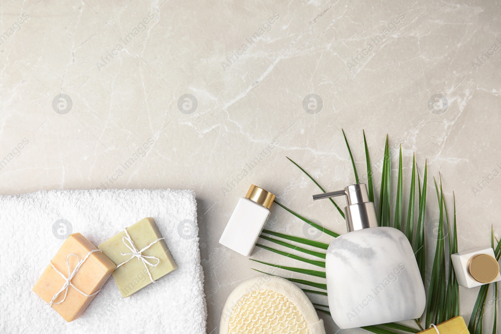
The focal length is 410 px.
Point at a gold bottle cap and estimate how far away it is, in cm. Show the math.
Location: (260, 196)
Opposite edges: (249, 190), (272, 202)
Apparent size = sqrt((272 - 249)**2 + (202 - 190)**2) = 26 px
Real size ~ 2.9 cm
Distance = focal length * real size / apparent size = 410 * 2.9 / 26 = 45.7 cm
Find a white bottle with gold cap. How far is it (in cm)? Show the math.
Location: (247, 221)
Opposite edges: (233, 250), (263, 189)
Apparent size = sqrt((263 - 233)**2 + (250 - 189)**2) = 68 px
Real size ~ 7.5 cm
Distance = focal length * real size / apparent size = 410 * 7.5 / 68 = 45.2 cm
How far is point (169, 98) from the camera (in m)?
0.486
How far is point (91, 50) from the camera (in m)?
0.490
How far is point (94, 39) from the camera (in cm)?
49.1
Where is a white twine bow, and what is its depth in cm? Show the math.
Location: (70, 277)
Opposite edges: (56, 304), (94, 249)
Apparent size = sqrt((94 - 56)**2 + (304 - 249)**2) = 67 px
Real size ~ 7.0 cm
Distance = focal length * real size / apparent size = 410 * 7.0 / 67 = 42.8 cm
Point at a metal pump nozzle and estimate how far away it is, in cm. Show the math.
Location: (355, 207)
Opposite edges: (338, 190), (377, 226)
Apparent size = sqrt((377 - 338)**2 + (226 - 190)**2) = 53 px
Real size ~ 5.3 cm
Distance = focal length * real size / apparent size = 410 * 5.3 / 53 = 41.0 cm
